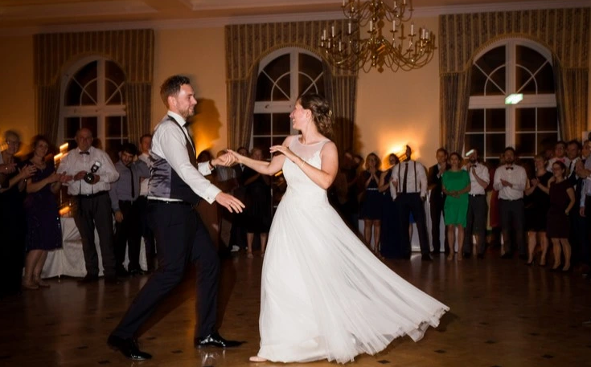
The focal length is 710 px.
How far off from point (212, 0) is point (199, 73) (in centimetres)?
138

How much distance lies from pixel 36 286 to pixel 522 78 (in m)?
8.24

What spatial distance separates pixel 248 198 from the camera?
1055 centimetres

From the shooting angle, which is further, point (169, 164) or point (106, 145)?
point (106, 145)

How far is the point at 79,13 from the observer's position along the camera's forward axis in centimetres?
1222

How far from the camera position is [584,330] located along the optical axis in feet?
16.9

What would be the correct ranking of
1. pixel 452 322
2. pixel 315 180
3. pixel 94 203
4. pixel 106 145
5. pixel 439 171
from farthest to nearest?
1. pixel 106 145
2. pixel 439 171
3. pixel 94 203
4. pixel 452 322
5. pixel 315 180

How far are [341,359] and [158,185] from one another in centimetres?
150

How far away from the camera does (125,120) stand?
12.9 meters

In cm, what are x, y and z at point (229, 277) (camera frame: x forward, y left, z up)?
(808, 75, -107)

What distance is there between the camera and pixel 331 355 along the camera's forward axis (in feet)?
13.2

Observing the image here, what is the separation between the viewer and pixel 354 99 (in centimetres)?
1176

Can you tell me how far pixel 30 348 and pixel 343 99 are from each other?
314 inches

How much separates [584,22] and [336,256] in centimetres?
853

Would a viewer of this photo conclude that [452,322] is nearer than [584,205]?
Yes

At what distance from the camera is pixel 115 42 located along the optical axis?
12.7 metres

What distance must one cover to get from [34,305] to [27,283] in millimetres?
1053

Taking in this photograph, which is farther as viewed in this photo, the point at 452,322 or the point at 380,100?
the point at 380,100

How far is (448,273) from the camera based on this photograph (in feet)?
27.5

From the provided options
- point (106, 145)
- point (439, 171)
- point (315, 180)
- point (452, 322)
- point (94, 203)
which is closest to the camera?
point (315, 180)

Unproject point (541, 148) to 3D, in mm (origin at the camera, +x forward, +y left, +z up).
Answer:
(11529, -3980, 572)

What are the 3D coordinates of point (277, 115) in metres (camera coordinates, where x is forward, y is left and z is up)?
(12.55, 0.33, 1.20)

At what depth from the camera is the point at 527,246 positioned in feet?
33.4
